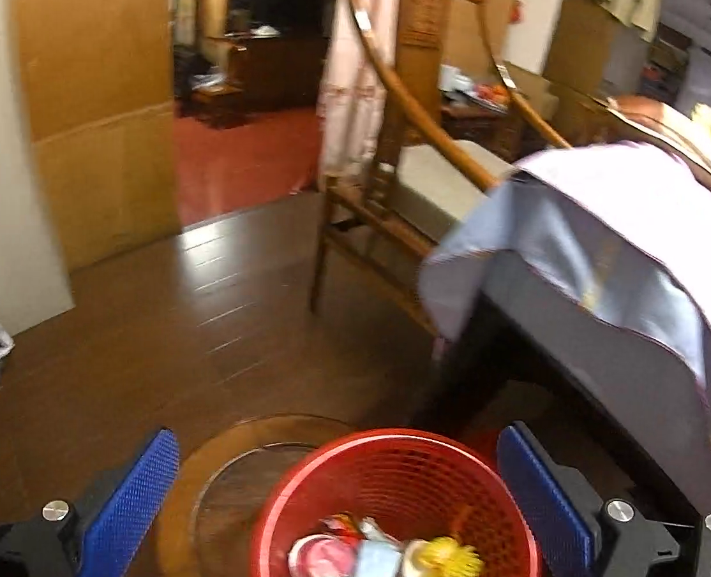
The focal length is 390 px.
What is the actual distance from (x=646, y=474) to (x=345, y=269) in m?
1.191

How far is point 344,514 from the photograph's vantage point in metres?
0.327

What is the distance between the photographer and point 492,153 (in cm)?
105.2

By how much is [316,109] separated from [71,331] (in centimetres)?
283.2

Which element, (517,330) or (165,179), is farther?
(165,179)

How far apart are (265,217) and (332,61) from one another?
0.764 m

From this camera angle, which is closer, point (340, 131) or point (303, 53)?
point (340, 131)

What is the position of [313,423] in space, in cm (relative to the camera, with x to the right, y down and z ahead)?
(-5.2, 16.9, 47.1)

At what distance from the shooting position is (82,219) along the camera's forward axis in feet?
3.817

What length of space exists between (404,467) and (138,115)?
136.8cm

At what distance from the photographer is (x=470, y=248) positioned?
0.257 metres

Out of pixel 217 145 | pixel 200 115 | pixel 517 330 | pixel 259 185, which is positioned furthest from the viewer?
pixel 200 115

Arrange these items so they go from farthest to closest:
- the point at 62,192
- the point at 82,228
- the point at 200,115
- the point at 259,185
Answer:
the point at 200,115
the point at 259,185
the point at 82,228
the point at 62,192

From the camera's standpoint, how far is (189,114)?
9.205 ft

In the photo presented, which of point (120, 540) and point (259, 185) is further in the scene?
point (259, 185)

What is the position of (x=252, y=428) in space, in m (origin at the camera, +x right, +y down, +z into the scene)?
(-0.124, 0.169, 0.443)

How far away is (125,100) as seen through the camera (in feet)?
3.463

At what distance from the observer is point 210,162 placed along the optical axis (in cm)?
211.7

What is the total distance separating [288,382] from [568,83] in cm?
243.9

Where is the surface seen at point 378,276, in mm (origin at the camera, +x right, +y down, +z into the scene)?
(51, -27, 867)

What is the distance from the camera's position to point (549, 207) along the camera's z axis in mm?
223

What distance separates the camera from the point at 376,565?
257mm

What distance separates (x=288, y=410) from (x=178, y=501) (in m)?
0.551
